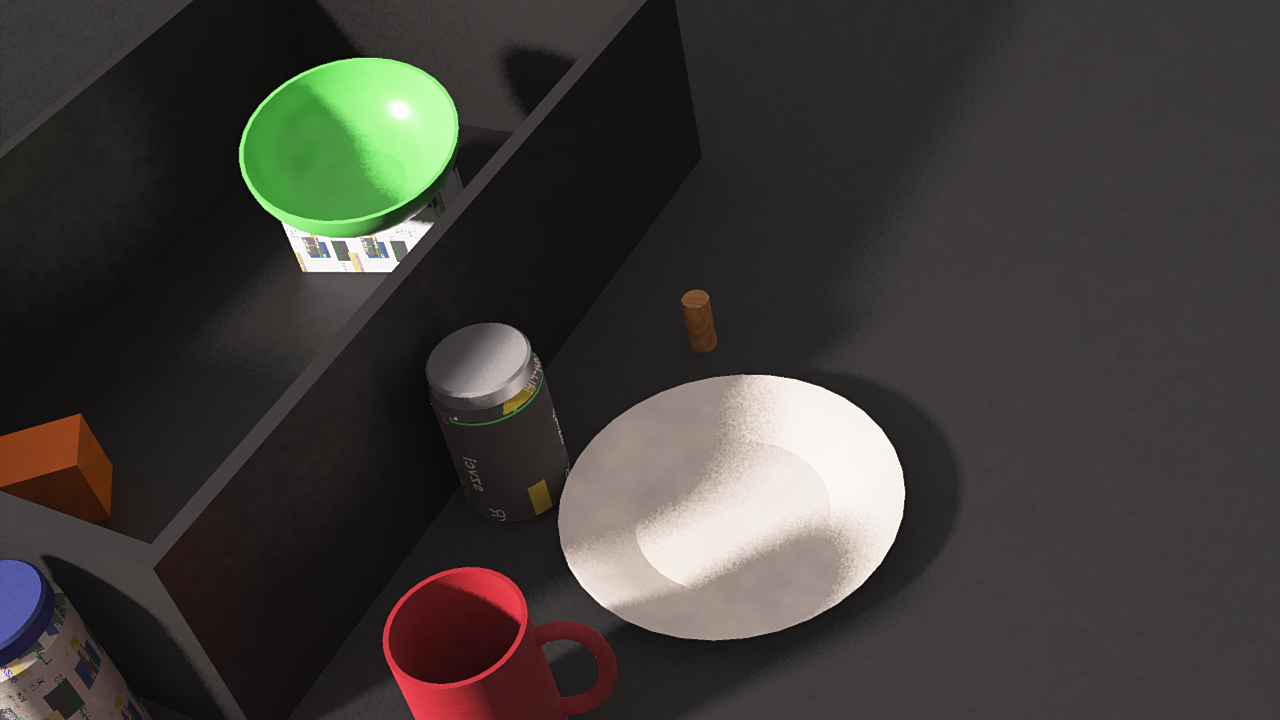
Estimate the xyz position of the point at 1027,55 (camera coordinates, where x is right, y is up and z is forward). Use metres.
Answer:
(0.328, 0.258, 1.255)

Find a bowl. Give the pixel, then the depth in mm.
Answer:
[351, 147], 1145 mm

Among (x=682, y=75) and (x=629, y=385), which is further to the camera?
(x=682, y=75)

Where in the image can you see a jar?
(498,421)

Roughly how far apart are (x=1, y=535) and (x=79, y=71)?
0.827 meters

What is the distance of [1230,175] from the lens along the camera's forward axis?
1.098 meters

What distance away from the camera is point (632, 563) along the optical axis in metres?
0.916

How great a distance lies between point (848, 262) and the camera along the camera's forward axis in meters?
1.100

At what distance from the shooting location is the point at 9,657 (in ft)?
2.516

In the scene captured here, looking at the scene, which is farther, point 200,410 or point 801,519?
point 200,410

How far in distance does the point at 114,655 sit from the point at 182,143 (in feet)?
1.670

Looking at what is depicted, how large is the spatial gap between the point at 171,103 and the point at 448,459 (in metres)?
0.448

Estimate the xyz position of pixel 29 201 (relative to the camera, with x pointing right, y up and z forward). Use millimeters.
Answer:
(-460, 119, 1115)

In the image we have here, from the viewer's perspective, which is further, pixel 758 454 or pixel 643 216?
pixel 643 216

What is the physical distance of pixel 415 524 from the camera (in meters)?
0.963

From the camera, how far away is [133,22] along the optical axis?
5.197 ft

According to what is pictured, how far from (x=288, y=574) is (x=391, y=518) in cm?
9.6

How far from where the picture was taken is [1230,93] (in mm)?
1170

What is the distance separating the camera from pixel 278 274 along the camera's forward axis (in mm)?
1206
